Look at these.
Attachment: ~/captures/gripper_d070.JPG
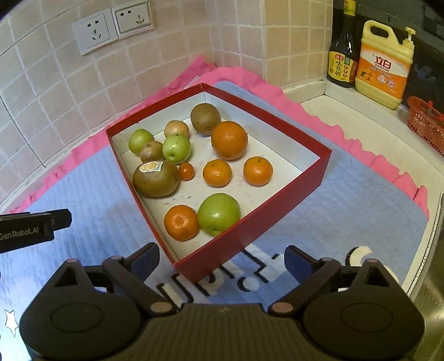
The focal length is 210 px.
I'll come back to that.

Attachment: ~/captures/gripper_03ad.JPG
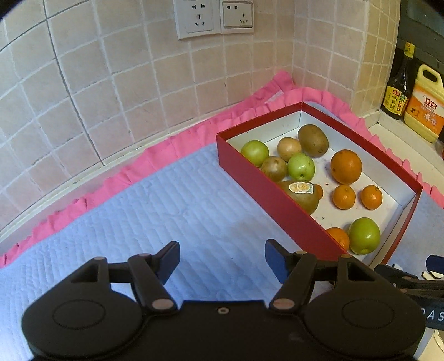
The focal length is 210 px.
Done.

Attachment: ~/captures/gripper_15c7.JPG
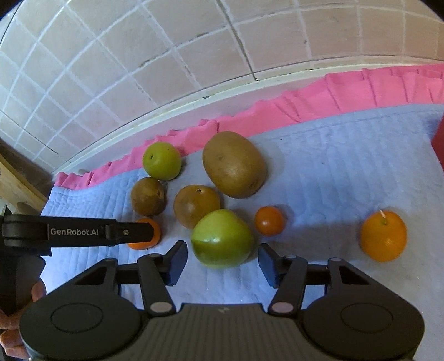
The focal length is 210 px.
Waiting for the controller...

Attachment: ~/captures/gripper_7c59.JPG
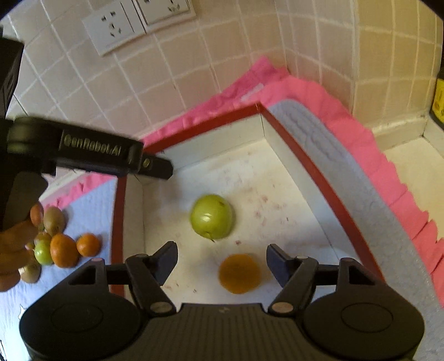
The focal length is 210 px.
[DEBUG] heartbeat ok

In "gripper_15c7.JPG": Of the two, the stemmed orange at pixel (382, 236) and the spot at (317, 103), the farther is the spot at (317, 103).
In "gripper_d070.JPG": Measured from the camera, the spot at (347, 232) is 23.2 cm away.
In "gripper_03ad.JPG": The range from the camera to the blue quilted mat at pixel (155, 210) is 30.3 cm.
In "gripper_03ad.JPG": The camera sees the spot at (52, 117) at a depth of 23.7 cm.
